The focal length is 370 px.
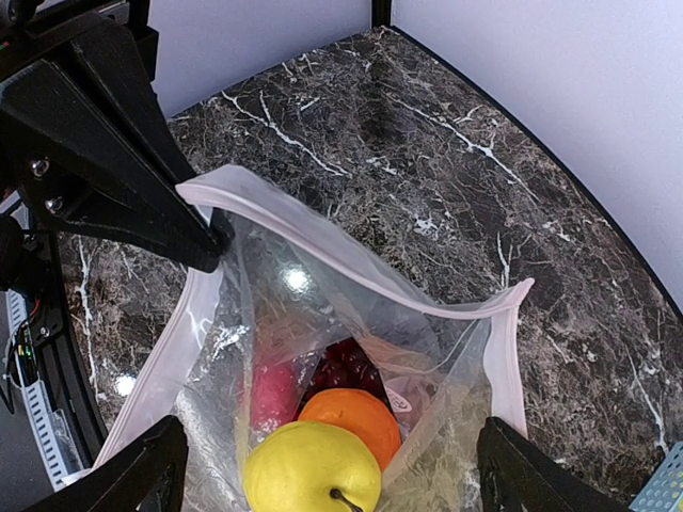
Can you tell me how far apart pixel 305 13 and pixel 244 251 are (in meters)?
0.63

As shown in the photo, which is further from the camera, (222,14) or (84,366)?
(222,14)

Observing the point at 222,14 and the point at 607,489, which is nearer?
the point at 607,489

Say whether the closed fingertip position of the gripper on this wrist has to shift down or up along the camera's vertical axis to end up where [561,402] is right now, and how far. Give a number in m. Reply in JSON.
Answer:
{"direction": "down", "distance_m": 0.111}

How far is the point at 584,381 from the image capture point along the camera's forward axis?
0.34 meters

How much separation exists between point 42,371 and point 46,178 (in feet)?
1.48

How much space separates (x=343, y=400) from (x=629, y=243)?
18.43 inches

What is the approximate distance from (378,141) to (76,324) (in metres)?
0.48

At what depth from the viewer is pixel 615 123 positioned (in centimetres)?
35.9

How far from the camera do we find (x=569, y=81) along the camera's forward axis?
15.38 inches

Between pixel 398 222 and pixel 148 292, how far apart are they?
12.59 inches

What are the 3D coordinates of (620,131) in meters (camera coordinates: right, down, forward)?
(0.382, -0.165, 0.358)

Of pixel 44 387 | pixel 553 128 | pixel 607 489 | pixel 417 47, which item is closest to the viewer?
pixel 607 489

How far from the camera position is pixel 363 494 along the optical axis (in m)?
0.17

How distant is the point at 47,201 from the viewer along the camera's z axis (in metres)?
0.10

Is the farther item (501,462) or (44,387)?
(44,387)

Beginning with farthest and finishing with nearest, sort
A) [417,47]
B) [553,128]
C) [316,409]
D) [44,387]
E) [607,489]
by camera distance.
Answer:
[417,47]
[553,128]
[44,387]
[607,489]
[316,409]

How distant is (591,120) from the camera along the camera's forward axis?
1.286 ft

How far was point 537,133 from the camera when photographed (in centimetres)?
49.5

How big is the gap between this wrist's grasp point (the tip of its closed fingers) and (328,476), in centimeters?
9.4

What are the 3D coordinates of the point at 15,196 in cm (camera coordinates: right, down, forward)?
(-59.0, -11.2, 49.8)

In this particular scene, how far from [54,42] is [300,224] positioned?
90mm

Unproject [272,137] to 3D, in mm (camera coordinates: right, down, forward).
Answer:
(-85, -173, 504)

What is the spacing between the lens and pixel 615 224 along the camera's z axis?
422 mm

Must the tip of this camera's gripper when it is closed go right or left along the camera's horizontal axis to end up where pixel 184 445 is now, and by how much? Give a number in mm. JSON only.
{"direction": "left", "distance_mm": 44}

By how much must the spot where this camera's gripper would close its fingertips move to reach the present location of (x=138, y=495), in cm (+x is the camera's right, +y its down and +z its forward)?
(-4.5, 0.4, -2.9)

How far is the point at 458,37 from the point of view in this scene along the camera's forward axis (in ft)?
1.72
